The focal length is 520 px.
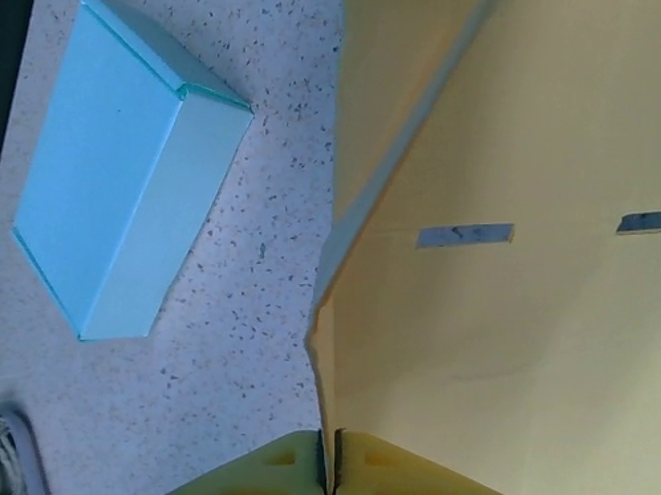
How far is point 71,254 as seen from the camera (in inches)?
10.90

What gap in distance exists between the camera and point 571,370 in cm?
17.3

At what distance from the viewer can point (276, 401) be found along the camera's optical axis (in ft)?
0.821

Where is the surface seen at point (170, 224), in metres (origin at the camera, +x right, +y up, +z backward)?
(-0.081, 0.011, -0.263)

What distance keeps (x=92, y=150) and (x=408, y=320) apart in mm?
183

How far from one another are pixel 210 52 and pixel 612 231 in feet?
0.684

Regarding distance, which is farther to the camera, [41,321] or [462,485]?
[41,321]

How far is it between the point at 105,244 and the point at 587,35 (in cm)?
22.2

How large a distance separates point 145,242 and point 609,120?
0.678ft

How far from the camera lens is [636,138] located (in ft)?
0.512

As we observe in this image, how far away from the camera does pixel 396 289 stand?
0.595 feet

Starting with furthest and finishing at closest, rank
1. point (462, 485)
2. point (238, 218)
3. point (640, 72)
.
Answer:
point (238, 218) → point (640, 72) → point (462, 485)

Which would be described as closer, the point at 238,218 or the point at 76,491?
the point at 238,218

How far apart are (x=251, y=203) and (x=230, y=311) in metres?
0.057

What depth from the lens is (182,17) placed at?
0.283 metres

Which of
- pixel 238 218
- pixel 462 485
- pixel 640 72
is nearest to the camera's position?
pixel 462 485

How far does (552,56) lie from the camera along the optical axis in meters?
0.158

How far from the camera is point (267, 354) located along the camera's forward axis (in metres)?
0.253

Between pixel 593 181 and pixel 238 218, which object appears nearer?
pixel 593 181

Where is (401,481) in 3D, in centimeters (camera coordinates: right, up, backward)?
(1.0, -3.2, -7.0)

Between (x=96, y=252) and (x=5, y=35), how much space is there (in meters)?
0.236

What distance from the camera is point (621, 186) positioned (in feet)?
0.522

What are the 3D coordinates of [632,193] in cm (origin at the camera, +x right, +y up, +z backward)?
(9.2, 1.6, -15.9)
